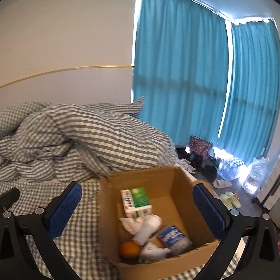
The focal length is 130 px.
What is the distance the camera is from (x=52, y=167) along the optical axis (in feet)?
1.697

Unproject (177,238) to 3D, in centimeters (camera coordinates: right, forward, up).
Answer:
(9.9, 26.7, -25.7)

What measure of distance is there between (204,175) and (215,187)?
0.773ft

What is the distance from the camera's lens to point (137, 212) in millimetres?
347

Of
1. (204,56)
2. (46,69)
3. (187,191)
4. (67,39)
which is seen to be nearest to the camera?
(187,191)

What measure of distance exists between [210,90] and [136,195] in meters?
1.881

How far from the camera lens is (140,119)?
1570 mm

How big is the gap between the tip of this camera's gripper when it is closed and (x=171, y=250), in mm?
288

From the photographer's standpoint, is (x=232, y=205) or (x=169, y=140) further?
(x=232, y=205)

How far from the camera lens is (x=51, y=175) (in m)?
0.517

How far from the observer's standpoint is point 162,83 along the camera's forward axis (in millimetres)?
1457

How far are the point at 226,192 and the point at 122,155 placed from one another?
4.686 ft

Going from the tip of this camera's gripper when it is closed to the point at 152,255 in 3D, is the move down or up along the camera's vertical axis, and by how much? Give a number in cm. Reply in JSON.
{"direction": "down", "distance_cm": 24.5}

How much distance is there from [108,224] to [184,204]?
245 mm

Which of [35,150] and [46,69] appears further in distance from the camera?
[46,69]

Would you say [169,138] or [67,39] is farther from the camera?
[67,39]

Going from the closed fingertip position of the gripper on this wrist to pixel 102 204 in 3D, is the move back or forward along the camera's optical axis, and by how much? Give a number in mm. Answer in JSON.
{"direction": "forward", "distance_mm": 161}

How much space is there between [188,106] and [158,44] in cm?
90.6

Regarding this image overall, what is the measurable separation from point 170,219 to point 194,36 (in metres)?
1.972

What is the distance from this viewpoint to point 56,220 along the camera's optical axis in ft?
0.204

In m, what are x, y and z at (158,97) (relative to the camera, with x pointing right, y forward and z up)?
(0.219, 1.519, 0.505)

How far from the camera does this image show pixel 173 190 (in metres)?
0.457

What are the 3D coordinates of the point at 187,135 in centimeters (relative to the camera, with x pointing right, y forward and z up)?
(71.4, 193.8, 6.3)

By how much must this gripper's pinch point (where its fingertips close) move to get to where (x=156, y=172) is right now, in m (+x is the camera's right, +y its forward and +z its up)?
(0.055, 0.290, -0.065)

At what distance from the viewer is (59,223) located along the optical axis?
0.064 metres

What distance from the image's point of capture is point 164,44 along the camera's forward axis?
4.081ft

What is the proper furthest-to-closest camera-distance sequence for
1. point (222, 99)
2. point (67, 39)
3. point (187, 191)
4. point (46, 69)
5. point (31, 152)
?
1. point (222, 99)
2. point (46, 69)
3. point (67, 39)
4. point (31, 152)
5. point (187, 191)
